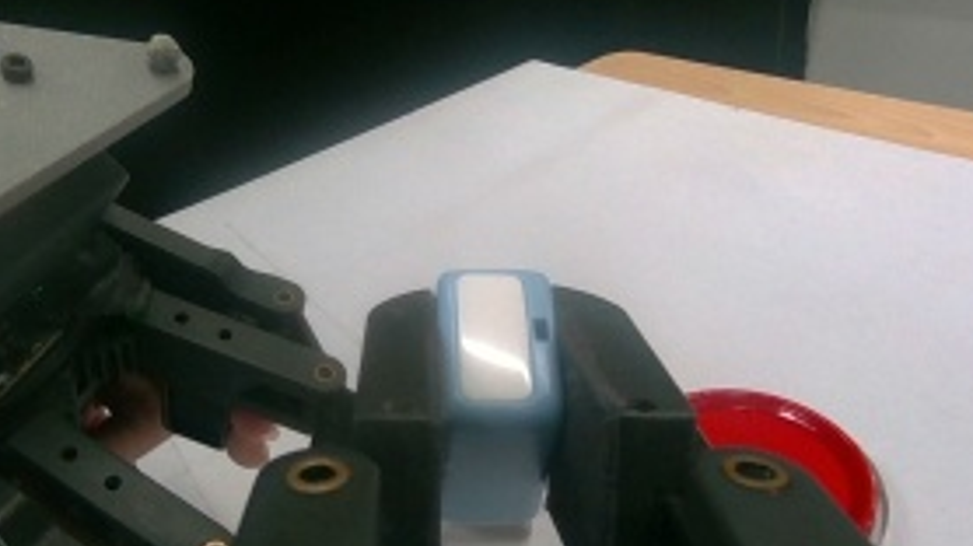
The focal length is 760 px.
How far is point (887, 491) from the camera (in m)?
0.234
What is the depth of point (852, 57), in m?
1.598
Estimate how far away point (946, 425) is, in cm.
25.0
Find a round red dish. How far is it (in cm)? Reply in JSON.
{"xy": [747, 418], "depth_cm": 25.2}
